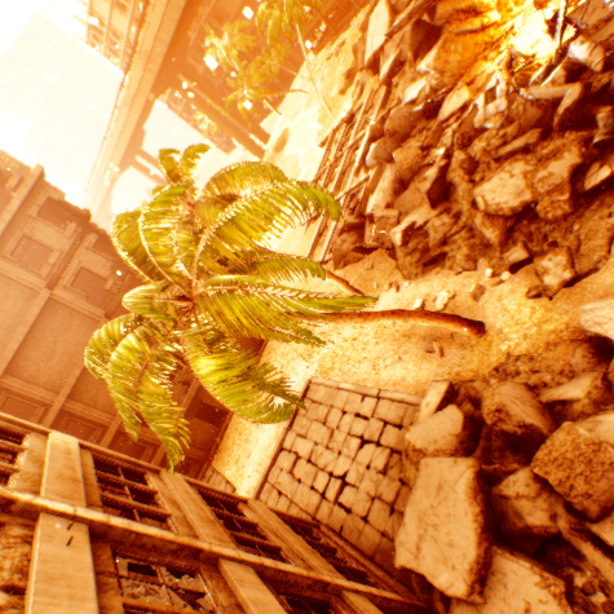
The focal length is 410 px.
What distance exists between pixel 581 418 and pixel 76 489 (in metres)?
10.4

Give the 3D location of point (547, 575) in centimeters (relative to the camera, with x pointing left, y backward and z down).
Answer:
(-439, -720, 493)

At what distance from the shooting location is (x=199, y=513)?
28.9 feet

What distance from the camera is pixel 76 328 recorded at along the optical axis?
2206cm

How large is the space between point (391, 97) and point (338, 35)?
33414mm

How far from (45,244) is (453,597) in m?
23.2

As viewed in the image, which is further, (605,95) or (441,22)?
(441,22)

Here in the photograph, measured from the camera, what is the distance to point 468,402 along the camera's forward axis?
12010 millimetres

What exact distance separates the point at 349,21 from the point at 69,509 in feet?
207

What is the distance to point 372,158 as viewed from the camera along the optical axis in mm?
23079

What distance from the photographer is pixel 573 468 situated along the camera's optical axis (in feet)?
23.0

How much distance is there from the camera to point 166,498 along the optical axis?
923 cm

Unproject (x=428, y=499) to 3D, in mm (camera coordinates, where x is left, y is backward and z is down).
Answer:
(-2800, -9216, 4476)

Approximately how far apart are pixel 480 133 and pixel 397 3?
20.9 meters

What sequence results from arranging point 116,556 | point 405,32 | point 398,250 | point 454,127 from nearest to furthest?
point 116,556 < point 398,250 < point 454,127 < point 405,32

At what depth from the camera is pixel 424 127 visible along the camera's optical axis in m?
23.2

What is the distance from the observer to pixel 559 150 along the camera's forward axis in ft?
45.0

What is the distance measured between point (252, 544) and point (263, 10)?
46.7 meters

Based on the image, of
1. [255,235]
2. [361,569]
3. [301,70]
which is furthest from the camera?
[301,70]

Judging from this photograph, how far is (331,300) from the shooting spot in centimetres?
800

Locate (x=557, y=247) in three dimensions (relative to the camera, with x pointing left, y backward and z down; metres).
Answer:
(-7.30, -12.47, -1.65)

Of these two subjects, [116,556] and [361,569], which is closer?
[116,556]

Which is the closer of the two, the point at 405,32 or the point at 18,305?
the point at 18,305
